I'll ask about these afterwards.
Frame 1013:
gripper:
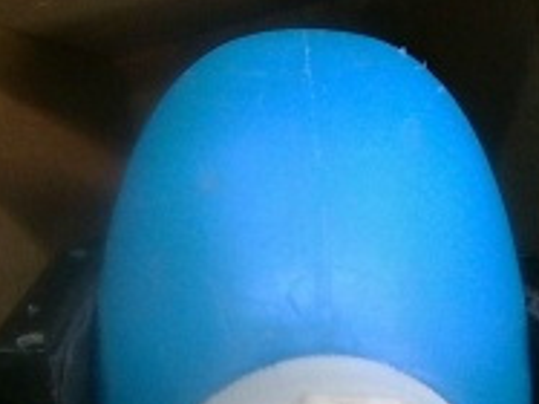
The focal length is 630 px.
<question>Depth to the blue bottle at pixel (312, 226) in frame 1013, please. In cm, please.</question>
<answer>About 7.3 cm</answer>
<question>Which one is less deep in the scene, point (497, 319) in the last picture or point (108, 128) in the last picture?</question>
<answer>Point (497, 319) in the last picture</answer>
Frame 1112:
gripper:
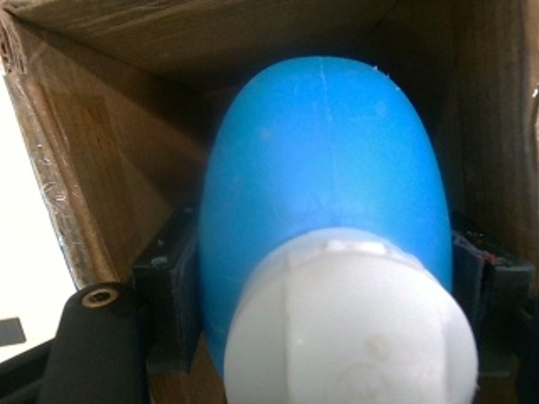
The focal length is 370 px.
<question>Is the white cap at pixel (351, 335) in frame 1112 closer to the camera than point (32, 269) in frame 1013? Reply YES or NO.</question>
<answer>YES</answer>
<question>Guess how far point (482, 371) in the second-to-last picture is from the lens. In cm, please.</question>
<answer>About 7.5 cm</answer>
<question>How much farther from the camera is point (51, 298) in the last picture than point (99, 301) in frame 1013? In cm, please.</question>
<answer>20.1 cm</answer>
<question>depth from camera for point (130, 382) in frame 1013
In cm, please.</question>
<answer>About 7.5 cm</answer>
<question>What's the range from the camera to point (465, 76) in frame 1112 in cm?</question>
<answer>About 8.9 cm</answer>
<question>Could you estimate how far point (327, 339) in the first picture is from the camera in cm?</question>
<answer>About 6.9 cm</answer>
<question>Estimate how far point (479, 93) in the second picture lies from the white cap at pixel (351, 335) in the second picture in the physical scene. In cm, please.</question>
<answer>About 6.8 cm</answer>
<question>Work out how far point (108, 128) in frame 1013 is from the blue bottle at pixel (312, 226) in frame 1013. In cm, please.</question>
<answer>About 13.3 cm</answer>
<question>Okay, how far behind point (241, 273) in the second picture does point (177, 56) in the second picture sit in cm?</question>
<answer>About 4.8 cm</answer>
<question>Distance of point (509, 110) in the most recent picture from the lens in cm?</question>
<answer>About 7.4 cm</answer>
